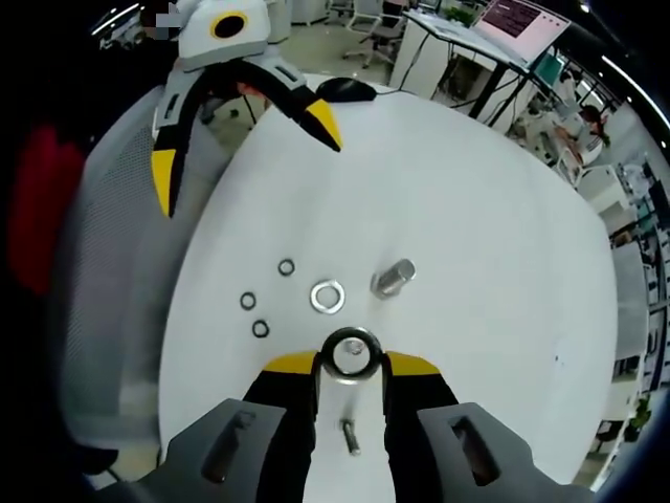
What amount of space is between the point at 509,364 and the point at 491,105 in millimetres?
1976

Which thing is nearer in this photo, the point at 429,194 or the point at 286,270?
the point at 286,270

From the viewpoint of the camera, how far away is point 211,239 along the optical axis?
230mm

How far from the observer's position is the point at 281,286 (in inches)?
8.73

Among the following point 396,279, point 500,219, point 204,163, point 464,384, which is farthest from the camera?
point 500,219

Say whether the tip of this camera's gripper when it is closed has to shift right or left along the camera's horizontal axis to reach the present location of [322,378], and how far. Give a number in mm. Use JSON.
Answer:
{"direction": "left", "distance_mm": 23}

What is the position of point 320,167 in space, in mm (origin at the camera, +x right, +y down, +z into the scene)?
(-28, -117, 273)

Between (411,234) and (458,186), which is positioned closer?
(411,234)

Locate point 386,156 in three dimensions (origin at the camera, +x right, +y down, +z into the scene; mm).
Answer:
(63, -142, 290)

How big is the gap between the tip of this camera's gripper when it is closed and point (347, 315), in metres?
0.09

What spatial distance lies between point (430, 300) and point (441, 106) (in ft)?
1.33

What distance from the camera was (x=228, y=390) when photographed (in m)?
0.18

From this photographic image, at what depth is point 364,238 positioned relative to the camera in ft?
0.81

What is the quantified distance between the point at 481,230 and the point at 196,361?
39.6 cm

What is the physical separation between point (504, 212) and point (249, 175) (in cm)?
38.6

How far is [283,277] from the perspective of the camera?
225mm

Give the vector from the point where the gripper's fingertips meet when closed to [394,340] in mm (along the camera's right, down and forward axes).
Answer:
(50, 25, 90)

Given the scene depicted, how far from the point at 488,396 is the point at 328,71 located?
2565mm

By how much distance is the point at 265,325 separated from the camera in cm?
20.7

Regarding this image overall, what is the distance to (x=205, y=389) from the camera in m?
0.18

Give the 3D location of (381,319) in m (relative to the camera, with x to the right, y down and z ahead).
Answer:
(0.040, 0.064, 0.221)

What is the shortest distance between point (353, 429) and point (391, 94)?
1.749 ft

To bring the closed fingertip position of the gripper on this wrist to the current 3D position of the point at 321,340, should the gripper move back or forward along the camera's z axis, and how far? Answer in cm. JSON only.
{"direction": "forward", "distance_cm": 8.4}

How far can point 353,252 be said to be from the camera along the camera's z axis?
241mm

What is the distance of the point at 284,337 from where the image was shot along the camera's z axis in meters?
0.21

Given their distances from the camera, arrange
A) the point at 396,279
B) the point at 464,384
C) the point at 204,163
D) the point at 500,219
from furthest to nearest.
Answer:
the point at 500,219
the point at 204,163
the point at 464,384
the point at 396,279

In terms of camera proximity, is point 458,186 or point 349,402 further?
point 458,186
